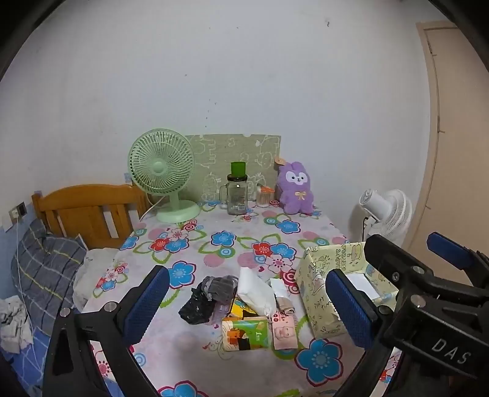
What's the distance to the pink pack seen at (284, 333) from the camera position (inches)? 10.5 inches
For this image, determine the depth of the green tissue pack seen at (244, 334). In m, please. 0.244 meters
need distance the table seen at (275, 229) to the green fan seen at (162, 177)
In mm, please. 386 millimeters
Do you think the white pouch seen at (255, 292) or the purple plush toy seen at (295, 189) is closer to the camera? the white pouch
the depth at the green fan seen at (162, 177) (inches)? 20.2 inches
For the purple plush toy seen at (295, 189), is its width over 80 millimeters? yes
